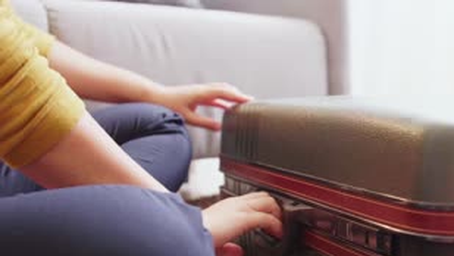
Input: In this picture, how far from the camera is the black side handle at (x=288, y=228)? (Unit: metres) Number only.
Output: 1.57
